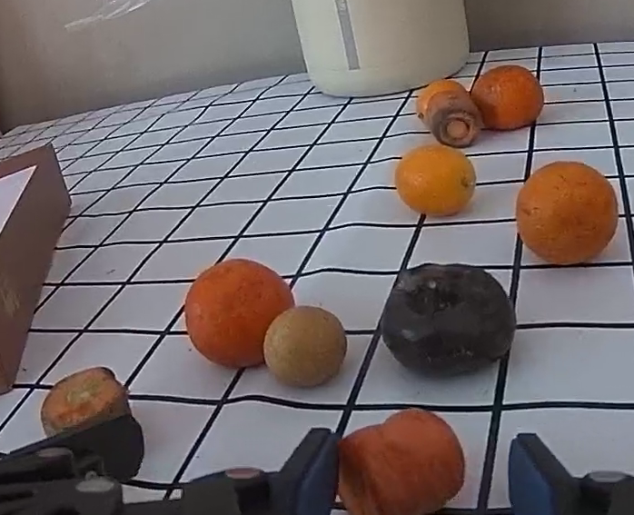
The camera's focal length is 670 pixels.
(1) What's the depth to point column 573, row 426 (cm)?
Solution: roughly 18.1 centimeters
(2) I need to know: is point column 165, row 252 nearer the camera than point column 623, row 54 is? Reply YES or NO.
Solution: YES
(3) Who's closer to the camera, point column 161, row 427 or point column 306, row 198?
Solution: point column 161, row 427
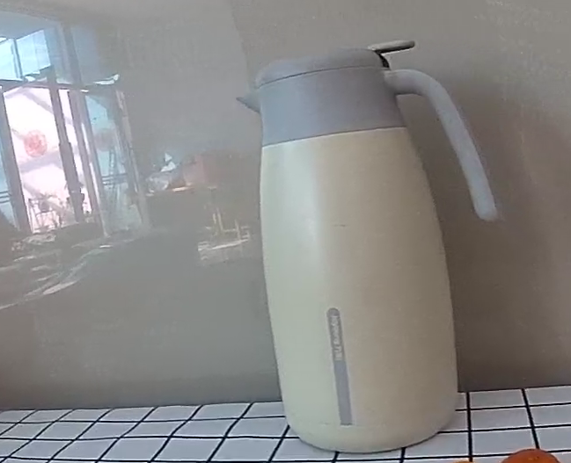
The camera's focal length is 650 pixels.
(4) What's the depth to point column 432, row 365 (cm)?
Solution: roughly 44.1 centimeters
(5) I need to know: is point column 503, row 213 nearer the camera than point column 128, row 290 is? Reply YES or NO.
Solution: YES
(6) Who's closer to the camera, point column 467, row 98 or point column 302, row 135?
Solution: point column 302, row 135
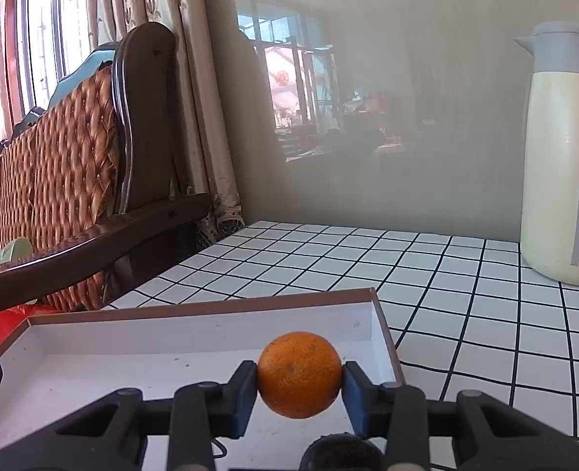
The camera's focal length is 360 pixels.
(7) What's the depth to point column 355, row 463 (cm)?
Solution: roughly 14.0 centimeters
(8) I need to know: is point column 163, row 132 nearer the camera than point column 486, row 205 is? Reply YES or NO.
Solution: NO
(9) Who's closer to the camera, point column 509, row 381 or point column 528, row 76?
Solution: point column 509, row 381
